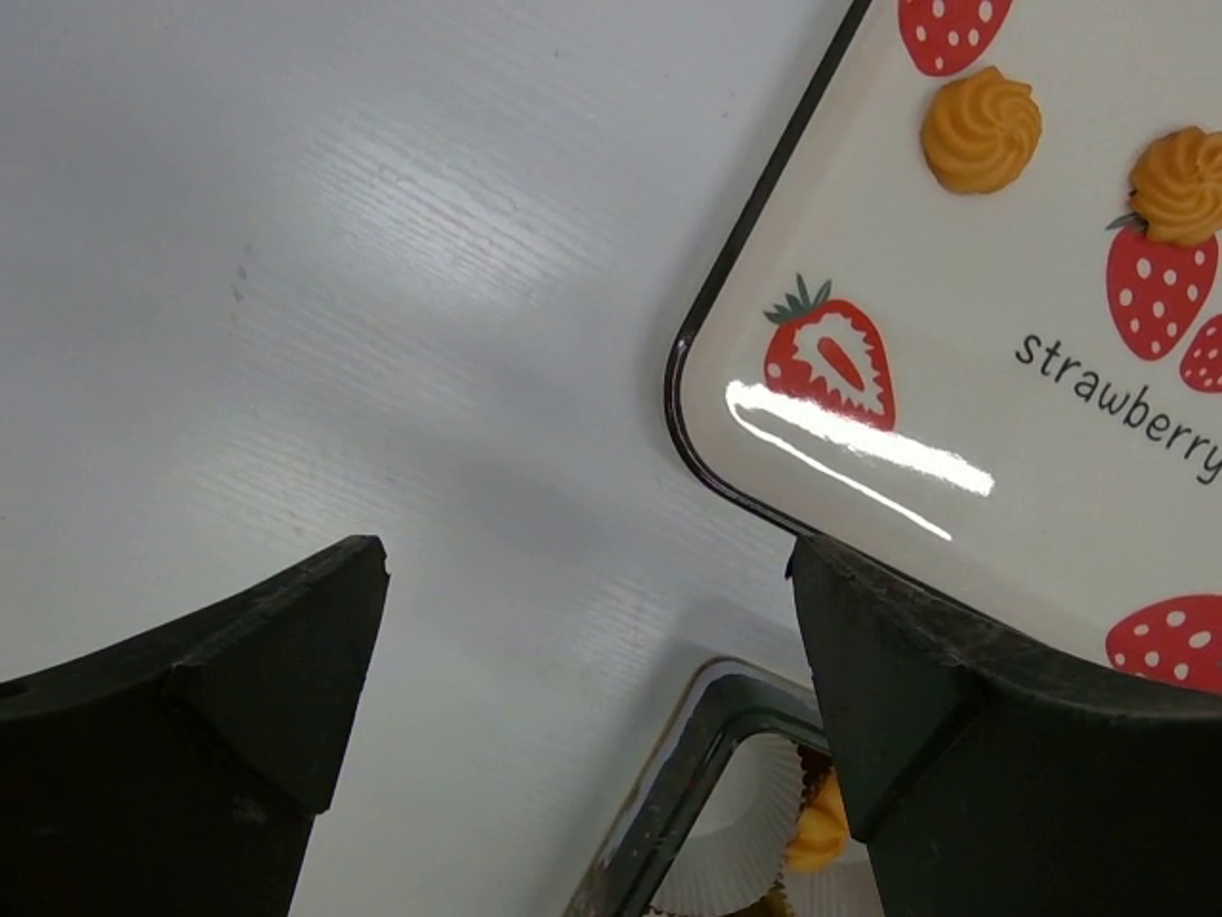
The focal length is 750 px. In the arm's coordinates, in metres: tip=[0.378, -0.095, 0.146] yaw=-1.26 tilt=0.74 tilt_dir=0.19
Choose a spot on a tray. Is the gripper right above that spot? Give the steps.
Tray: pixel (1028, 469)
Spot straight below the gripper: (561, 460)
Error right in the image ≈ 0.184 m
Error up in the image ≈ -0.007 m
Image right, in the arm's axes = (cos(yaw), sin(yaw)) = (cos(-1.26), sin(-1.26)) = (0.306, -0.952)
Image up, in the arm's axes = (-sin(yaw), cos(yaw)) = (0.952, 0.306)
Move = error right × image right + error up × image up = 0.184 × (0.306, -0.952) + (-0.007) × (0.952, 0.306) = (0.050, -0.177) m
Target = tip + move = (0.378, -0.095) + (0.050, -0.177) = (0.428, -0.272) m
Length of the move = √(0.050² + (-0.177)²) = 0.184 m
Lined up (within 0.02 m)? 0.184 ≥ 0.02, so no
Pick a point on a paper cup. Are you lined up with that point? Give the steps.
Paper cup: pixel (728, 864)
Spot straight below the gripper: (561, 460)
Error right in the image ≈ 0.063 m
Error up in the image ≈ -0.164 m
Image right, in the arm's axes = (cos(yaw), sin(yaw)) = (cos(-1.26), sin(-1.26)) = (0.306, -0.952)
Image up, in the arm's axes = (-sin(yaw), cos(yaw)) = (0.952, 0.306)
Move = error right × image right + error up × image up = 0.063 × (0.306, -0.952) + (-0.164) × (0.952, 0.306) = (-0.137, -0.110) m
Target = tip + move = (0.378, -0.095) + (-0.137, -0.110) = (0.241, -0.205) m
Length of the move = √((-0.137)² + (-0.110)²) = 0.176 m
Lined up (within 0.02 m)? 0.176 ≥ 0.02, so no
